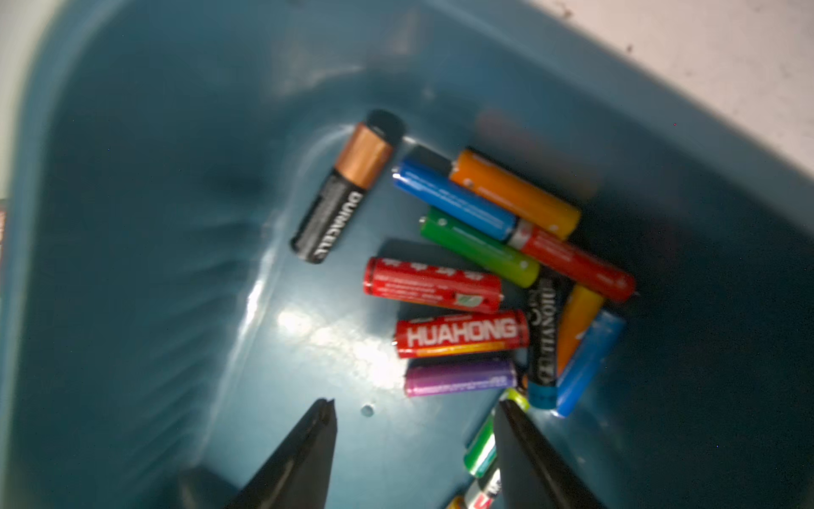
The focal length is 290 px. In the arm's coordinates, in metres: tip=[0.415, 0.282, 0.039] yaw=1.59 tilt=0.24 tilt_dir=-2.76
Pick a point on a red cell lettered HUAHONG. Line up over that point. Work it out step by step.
Red cell lettered HUAHONG: at (459, 333)
Going straight down, the gripper lands at: (412, 380)
Gap right in the picture ≈ 0.017 m
Gap up in the picture ≈ 0.022 m
Picture right, in the arm's axes = (cos(yaw), sin(yaw)) = (cos(1.59), sin(1.59)) = (-0.019, 1.000)
Picture up, in the arm's axes = (-sin(yaw), cos(yaw)) = (-1.000, -0.019)
Move = gap right · picture right + gap up · picture up = 0.017 · (-0.019, 1.000) + 0.022 · (-1.000, -0.019) = (-0.022, 0.017) m
New position = tip + move = (0.415, 0.282) + (-0.022, 0.017) = (0.393, 0.299) m
Length of the move = √((-0.022)² + 0.017²) = 0.028 m
Lined up already (within 0.02 m)? 0.028 ≥ 0.02, so no
